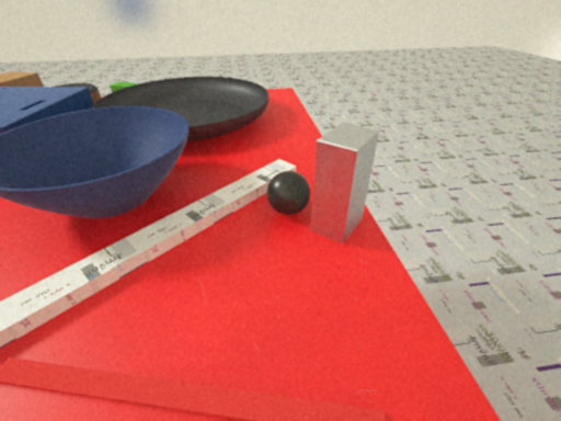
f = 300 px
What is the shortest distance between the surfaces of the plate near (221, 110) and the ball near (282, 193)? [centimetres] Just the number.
14.2
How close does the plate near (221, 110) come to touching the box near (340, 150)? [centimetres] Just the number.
18.2
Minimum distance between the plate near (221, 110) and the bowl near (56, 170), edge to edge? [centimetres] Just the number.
1.8
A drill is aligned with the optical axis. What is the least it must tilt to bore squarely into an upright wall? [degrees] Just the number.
37
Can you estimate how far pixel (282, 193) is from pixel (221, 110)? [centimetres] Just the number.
31.3
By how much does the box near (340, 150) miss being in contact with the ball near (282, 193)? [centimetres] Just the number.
1.2
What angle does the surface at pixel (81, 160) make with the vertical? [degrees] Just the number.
43
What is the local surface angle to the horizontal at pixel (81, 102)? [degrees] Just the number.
90
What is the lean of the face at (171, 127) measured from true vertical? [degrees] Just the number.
31
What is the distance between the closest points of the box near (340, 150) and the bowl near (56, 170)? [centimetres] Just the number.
11.7
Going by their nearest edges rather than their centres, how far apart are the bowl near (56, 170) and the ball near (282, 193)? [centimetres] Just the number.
8.2
